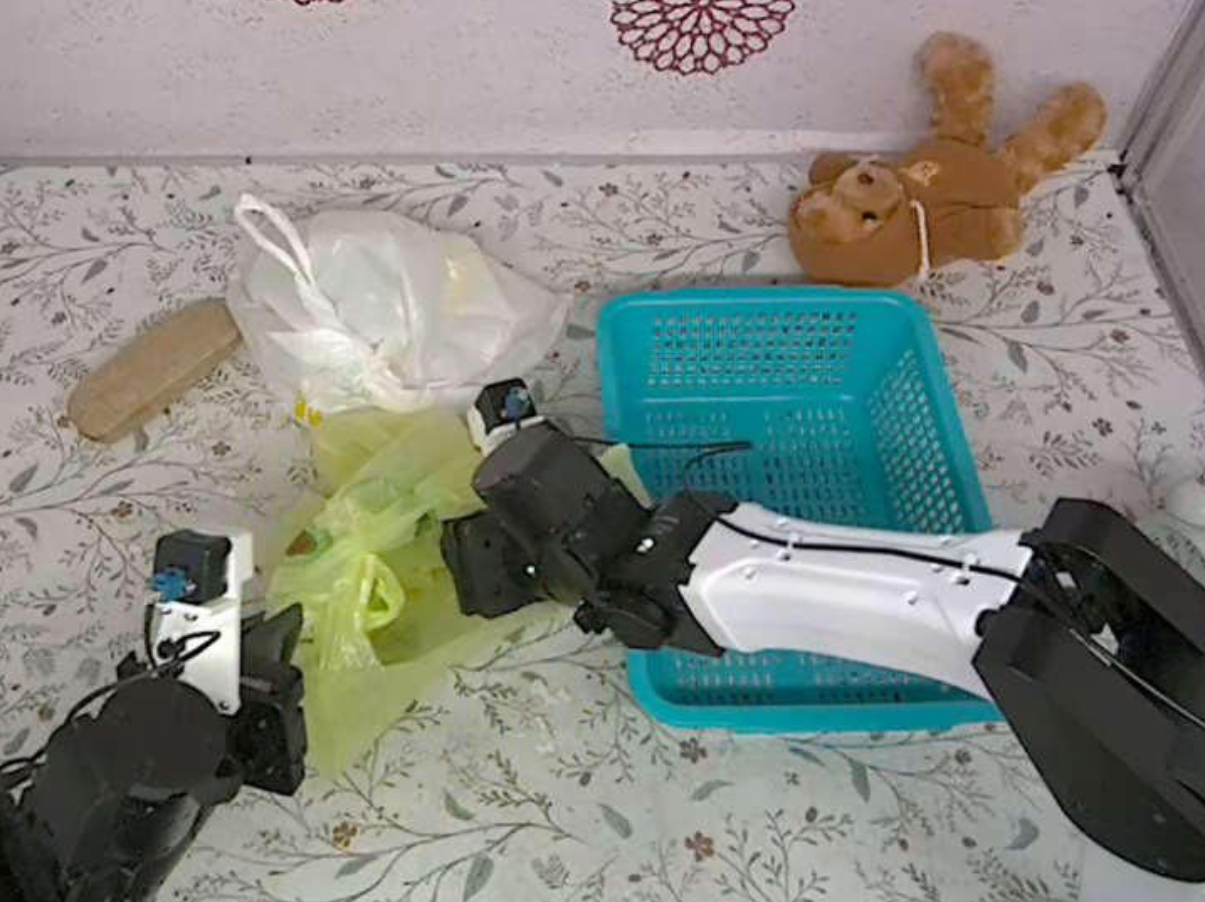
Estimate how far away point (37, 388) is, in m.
1.07
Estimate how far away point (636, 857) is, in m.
0.83
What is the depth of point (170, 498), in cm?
100.6
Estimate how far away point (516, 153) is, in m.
1.28
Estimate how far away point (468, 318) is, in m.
1.03
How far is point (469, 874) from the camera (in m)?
0.82
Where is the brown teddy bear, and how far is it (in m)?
(861, 225), 1.075 m
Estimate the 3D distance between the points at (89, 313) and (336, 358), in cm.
28.9
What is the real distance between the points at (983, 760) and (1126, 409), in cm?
35.4
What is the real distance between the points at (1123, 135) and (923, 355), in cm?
46.1
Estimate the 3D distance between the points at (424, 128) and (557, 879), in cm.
71.3
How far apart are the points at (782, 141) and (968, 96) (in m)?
0.19
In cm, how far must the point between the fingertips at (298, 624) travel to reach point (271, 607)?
3.0
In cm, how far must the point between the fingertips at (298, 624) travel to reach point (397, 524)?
8.3
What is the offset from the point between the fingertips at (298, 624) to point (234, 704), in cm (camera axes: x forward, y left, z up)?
-10.2, 1.7, -1.4
